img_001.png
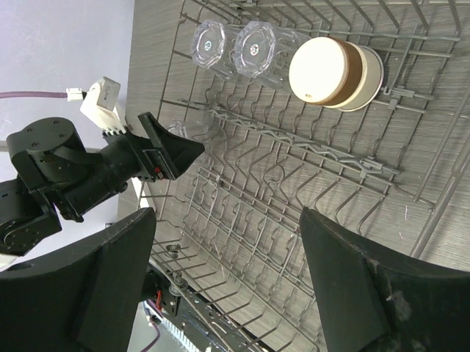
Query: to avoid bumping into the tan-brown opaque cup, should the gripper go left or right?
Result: left
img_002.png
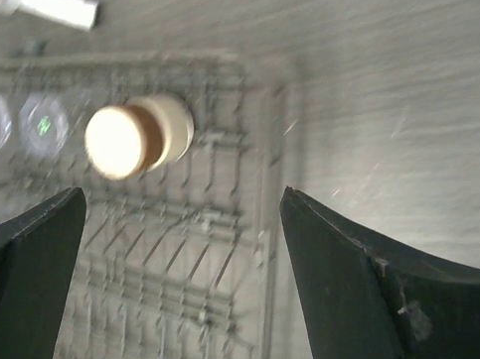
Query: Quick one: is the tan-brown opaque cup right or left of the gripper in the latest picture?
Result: left
